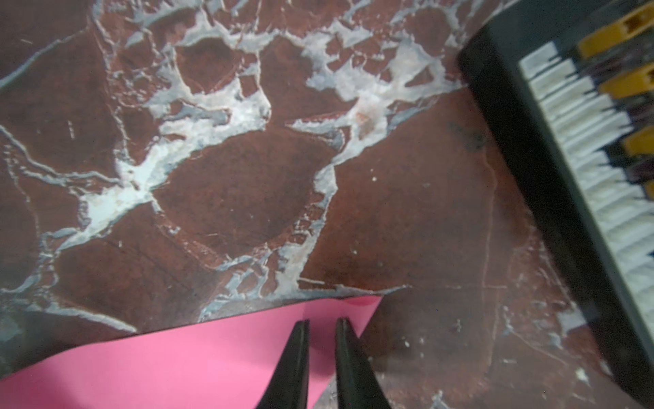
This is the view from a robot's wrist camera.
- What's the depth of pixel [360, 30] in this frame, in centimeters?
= 8.9
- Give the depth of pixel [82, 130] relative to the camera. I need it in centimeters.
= 9.9
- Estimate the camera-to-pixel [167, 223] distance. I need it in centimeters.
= 10.0
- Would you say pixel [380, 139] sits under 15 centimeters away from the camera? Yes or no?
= yes
